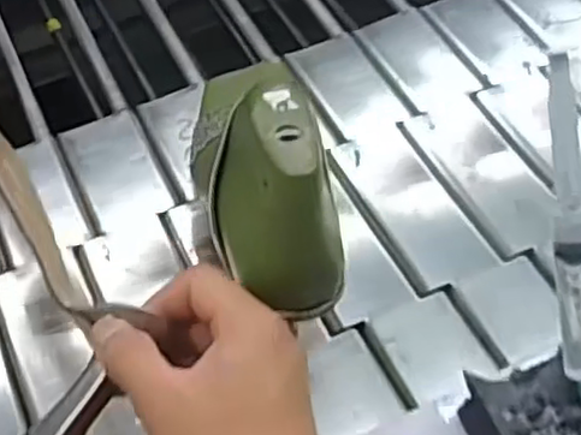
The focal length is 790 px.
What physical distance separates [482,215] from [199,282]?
250mm

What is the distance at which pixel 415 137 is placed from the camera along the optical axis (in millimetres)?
606

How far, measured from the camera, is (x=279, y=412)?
34.3cm

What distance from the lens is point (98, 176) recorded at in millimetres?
548

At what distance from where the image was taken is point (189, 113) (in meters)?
0.583

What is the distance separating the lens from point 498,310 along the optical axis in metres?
0.528

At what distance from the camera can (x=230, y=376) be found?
0.347m

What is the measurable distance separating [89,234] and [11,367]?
0.340 ft

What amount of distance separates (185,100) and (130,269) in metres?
0.148

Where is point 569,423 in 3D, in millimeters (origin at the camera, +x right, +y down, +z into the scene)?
(126, 95, 405)

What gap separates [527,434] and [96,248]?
27.9 centimetres

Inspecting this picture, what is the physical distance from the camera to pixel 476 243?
0.550 meters

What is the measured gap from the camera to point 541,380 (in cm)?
41.3

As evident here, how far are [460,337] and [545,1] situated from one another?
13.05 inches

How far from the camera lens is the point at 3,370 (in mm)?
473

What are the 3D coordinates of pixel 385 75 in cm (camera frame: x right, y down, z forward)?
(7.1, -11.2, 63.0)

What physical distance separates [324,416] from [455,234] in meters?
0.157

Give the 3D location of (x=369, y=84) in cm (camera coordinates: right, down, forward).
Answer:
(5.8, -10.4, 62.4)
